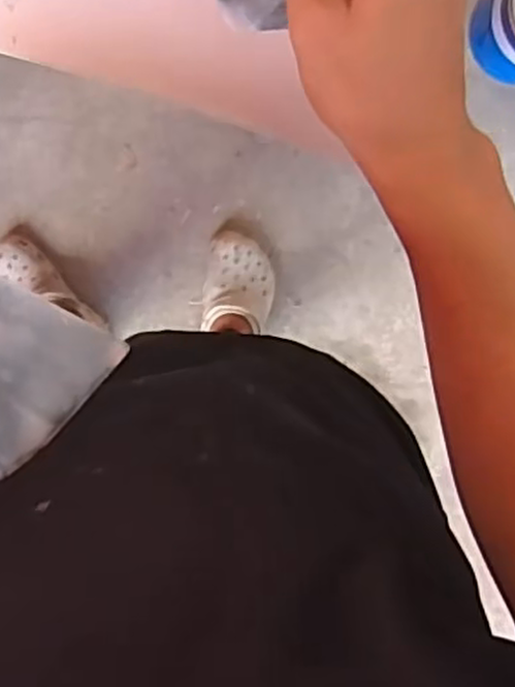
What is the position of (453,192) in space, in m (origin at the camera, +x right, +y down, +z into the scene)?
(0.077, -0.061, 0.306)

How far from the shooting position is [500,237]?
317 mm

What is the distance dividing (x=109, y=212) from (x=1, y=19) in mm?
869

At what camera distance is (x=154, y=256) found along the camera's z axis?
49.34 inches

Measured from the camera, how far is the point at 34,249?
1226 millimetres

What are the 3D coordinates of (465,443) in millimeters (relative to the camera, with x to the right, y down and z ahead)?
(90, 42, 341)

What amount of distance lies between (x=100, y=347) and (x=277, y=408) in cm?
10.4

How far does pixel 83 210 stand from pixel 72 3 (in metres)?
0.89

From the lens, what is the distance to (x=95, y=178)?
48.85 inches

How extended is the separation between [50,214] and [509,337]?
1036mm

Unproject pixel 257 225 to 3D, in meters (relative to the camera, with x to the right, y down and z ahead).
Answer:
(-0.003, -0.193, 1.226)

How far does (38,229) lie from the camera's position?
1.23 metres

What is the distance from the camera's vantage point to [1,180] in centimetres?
122.3

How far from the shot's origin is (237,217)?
1.22 metres

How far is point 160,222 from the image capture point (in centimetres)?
122.6

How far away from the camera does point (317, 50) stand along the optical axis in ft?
0.94
